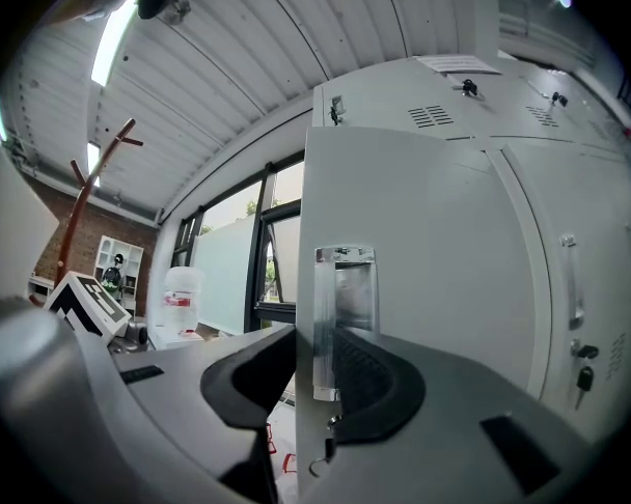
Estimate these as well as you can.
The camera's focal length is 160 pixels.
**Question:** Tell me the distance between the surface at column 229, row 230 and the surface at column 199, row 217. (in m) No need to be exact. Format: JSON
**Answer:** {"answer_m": 1.1}

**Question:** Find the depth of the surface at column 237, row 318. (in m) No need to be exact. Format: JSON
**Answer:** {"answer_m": 1.4}

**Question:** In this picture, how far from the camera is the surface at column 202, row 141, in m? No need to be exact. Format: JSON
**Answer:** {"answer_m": 1.5}

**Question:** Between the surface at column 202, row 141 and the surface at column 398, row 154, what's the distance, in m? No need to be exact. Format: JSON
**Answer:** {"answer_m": 2.4}

